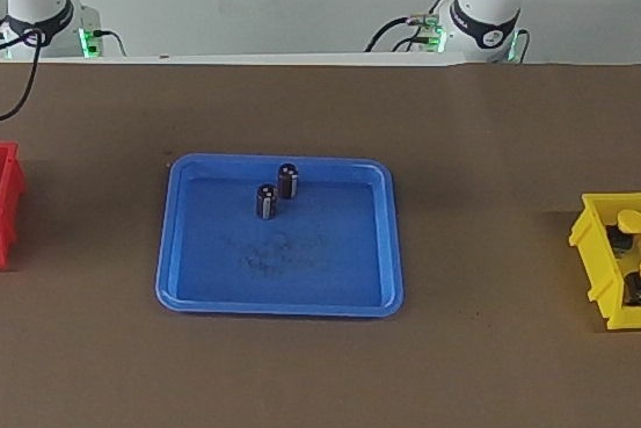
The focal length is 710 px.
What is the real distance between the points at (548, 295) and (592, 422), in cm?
17.8
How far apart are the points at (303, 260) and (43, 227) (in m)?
0.381
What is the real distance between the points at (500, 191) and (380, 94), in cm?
26.3
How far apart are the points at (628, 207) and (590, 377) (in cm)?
24.4
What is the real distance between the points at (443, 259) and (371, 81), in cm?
36.0
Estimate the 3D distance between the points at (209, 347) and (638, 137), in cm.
77.6
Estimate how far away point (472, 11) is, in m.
1.291
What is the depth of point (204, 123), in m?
1.163
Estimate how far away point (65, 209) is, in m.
1.057
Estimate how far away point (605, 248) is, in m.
0.963
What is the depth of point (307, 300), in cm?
96.5
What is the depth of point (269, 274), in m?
0.997
